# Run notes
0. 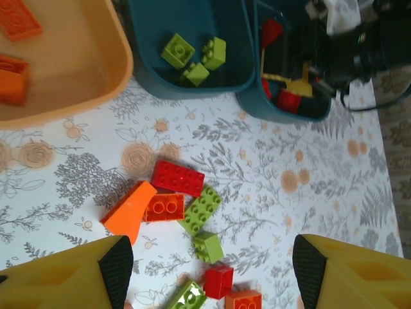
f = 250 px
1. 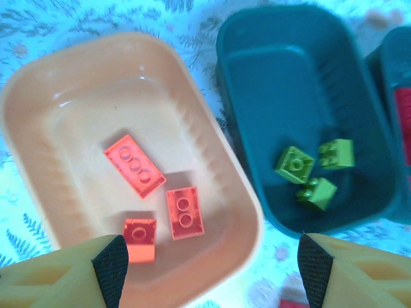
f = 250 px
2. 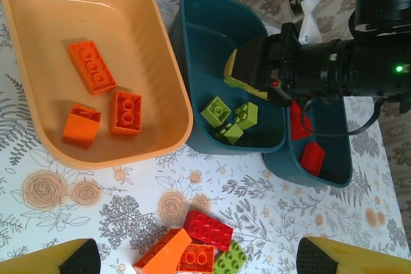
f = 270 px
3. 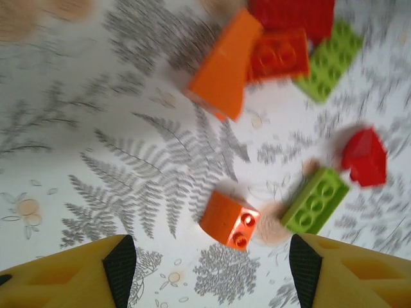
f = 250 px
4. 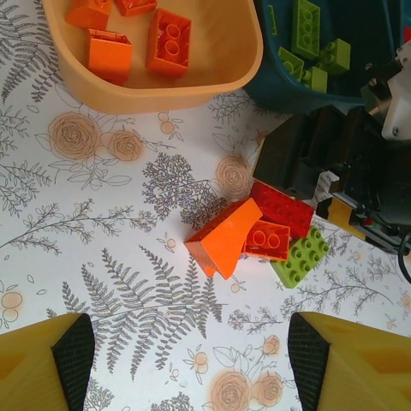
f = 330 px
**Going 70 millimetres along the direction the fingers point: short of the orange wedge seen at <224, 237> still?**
yes

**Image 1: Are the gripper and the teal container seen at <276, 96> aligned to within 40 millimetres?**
no

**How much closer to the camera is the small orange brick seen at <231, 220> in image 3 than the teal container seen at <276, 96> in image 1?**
138 millimetres

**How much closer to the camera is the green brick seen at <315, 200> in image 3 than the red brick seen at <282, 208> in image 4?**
98 millimetres

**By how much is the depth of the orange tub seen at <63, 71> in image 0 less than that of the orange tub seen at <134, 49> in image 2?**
88 millimetres

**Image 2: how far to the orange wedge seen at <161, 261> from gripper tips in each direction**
left 35 millimetres; down 156 millimetres; forward 136 millimetres

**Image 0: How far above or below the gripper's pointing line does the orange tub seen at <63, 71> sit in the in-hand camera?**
up 34 millimetres

